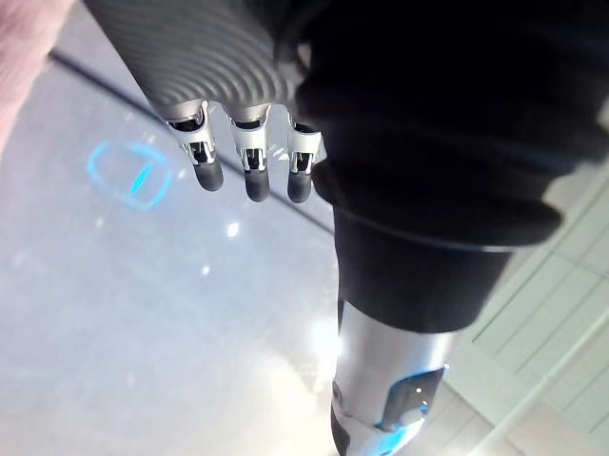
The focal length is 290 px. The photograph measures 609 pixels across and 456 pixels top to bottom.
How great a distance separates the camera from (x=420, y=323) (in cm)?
6.1

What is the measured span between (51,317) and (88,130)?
129 mm

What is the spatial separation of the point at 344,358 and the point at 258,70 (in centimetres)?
8.3

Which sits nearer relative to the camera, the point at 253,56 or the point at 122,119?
the point at 253,56

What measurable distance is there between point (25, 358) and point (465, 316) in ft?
0.89

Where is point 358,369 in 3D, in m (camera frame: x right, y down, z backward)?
(0.013, 0.037, -0.079)

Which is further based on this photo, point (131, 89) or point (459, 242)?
point (131, 89)

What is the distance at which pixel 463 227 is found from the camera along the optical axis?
0.175ft

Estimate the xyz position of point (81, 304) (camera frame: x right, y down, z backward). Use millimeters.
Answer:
(-162, 49, -201)

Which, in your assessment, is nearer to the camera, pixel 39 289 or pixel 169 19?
pixel 169 19

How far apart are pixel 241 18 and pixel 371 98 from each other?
0.107 ft

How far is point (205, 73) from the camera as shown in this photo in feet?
0.24

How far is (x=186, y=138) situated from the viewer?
0.508ft

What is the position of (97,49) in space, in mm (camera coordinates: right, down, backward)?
(-110, -95, -147)

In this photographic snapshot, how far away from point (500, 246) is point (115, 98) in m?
0.20

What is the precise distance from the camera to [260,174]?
0.602ft

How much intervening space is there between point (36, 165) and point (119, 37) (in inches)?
5.19

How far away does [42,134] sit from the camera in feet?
0.48

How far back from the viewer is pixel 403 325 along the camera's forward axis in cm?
6.3

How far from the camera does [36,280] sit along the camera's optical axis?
0.18 meters

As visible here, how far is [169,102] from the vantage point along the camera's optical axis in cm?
8.7
